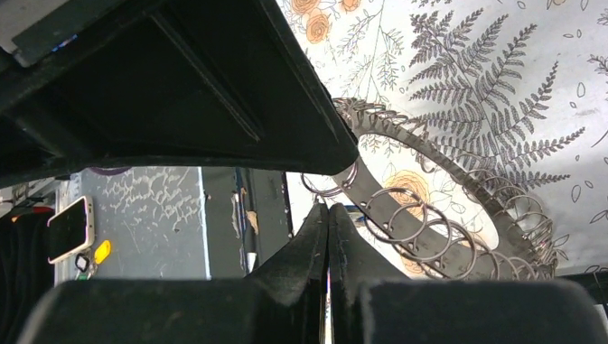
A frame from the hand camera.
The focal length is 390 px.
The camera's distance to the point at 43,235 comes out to thirty-five inches.
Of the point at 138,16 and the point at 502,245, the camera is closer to the point at 138,16.
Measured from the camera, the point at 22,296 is thirty-three inches away.
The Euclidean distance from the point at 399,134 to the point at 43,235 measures thirty-five inches.
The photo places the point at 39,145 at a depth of four inches.
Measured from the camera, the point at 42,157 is four inches away.
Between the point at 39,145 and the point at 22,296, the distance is thirty-seven inches.
